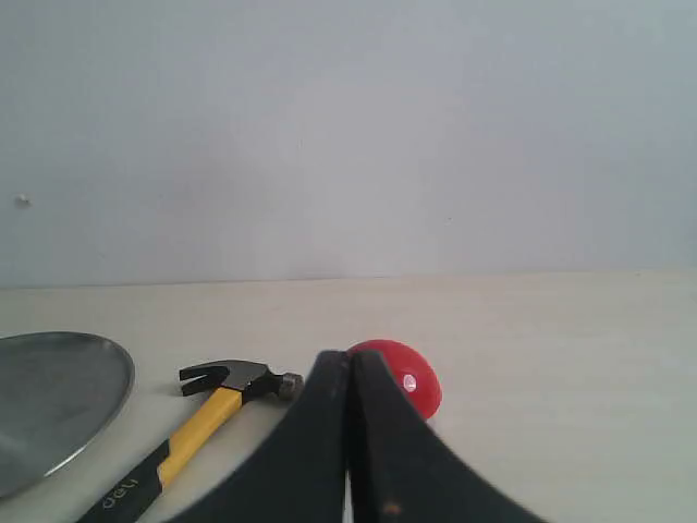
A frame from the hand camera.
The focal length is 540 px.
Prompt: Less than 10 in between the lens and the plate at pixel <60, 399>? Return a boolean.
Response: false

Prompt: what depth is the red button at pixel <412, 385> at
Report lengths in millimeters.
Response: about 381 mm

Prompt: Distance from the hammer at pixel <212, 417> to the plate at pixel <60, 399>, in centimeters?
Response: about 15.7 cm

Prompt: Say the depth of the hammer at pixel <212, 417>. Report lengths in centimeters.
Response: about 41.8 cm

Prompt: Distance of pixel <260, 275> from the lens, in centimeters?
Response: about 66.8 cm

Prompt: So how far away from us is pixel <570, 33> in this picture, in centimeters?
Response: about 53.0 cm

